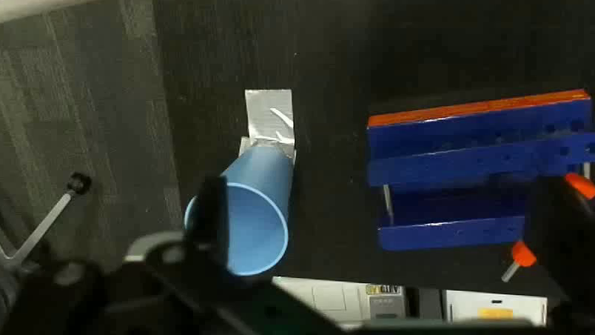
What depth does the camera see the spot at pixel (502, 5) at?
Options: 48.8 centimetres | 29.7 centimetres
48.8 centimetres
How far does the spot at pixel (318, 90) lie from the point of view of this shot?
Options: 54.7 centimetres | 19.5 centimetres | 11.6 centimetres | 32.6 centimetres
54.7 centimetres
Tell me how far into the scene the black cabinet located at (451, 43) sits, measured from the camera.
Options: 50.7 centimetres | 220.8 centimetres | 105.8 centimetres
50.7 centimetres
